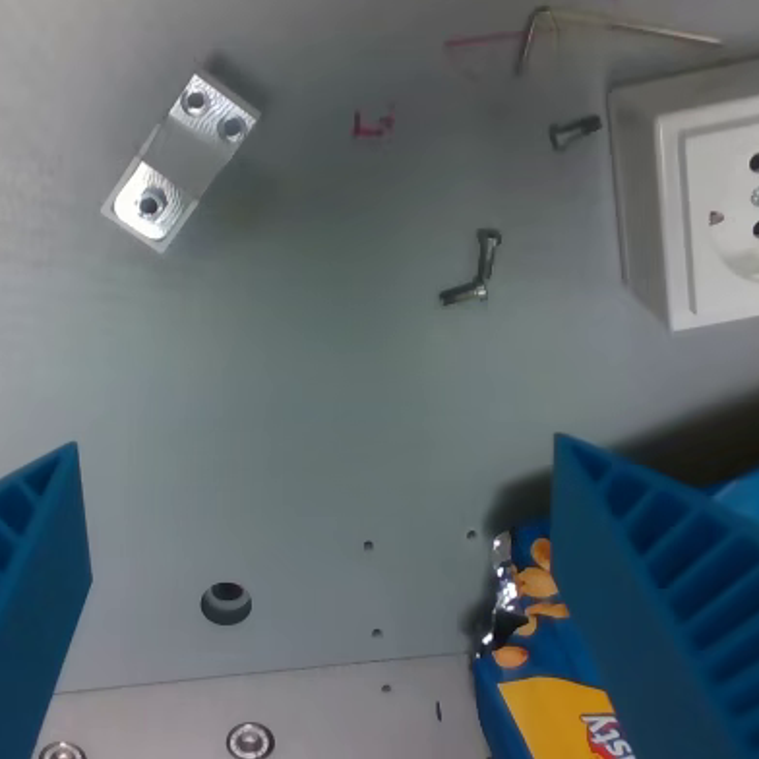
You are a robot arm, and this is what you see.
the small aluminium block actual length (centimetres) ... 5
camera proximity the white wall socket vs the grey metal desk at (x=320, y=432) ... white wall socket
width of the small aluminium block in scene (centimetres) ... 2
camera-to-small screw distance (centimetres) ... 36
